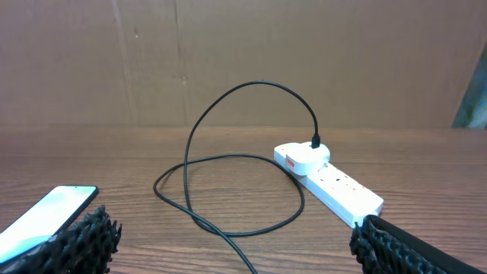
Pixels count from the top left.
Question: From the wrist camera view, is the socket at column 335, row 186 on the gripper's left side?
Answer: no

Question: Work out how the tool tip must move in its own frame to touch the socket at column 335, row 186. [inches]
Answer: It's 5.4 in to the right, 5.8 in down and 9.0 in forward.

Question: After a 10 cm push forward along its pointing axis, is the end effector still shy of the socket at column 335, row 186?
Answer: yes

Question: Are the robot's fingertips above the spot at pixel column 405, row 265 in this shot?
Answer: Yes.

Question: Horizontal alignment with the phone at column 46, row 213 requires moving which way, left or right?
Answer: From what I can see, left.

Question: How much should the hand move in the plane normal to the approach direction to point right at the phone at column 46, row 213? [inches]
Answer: The alignment correction needed for the phone at column 46, row 213 in the gripper frame is 11.1 in to the left and 6.9 in down.

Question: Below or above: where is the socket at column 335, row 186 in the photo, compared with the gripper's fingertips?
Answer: The socket at column 335, row 186 appears above the gripper's fingertips in the photo.

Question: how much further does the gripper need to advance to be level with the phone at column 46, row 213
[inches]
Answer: About 7.8 in, forward only.

